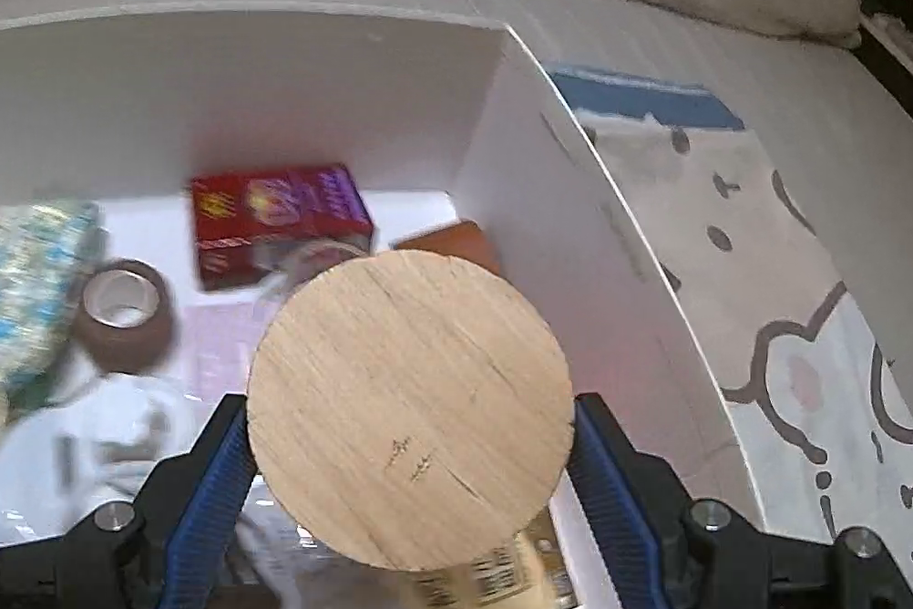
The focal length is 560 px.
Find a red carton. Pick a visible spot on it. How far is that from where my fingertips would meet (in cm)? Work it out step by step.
Where the fingertips would meet: at (405, 406), depth ≈ 13.1 cm
Red carton: at (280, 220), depth ≈ 25.8 cm
Forward = object depth − fingertip depth = 25.8 − 13.1 = 12.7 cm
Right of the fingertips ≈ -5.9 cm
Down from the fingertips ≈ -5.4 cm
Distance = √(forward² + right² + down²) = √(12.7² + (-5.9)² + (-5.4)²) = 15.0 cm
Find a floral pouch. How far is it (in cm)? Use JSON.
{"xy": [6, 293], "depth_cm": 21.2}
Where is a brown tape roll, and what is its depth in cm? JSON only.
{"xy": [127, 315], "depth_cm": 21.2}
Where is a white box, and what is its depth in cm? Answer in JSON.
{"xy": [193, 65], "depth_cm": 22.7}
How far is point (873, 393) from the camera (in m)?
0.29
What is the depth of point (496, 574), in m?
0.18
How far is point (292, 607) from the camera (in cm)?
15.7
